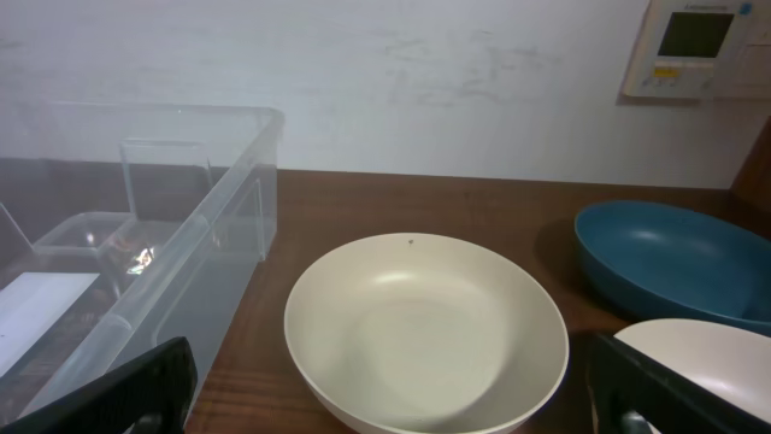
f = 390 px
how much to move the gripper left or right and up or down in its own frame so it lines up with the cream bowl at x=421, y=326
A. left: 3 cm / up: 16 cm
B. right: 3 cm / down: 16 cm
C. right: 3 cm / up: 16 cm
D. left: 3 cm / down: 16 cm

B. right: 3 cm / down: 16 cm

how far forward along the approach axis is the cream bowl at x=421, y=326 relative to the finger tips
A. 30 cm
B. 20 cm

B. 20 cm

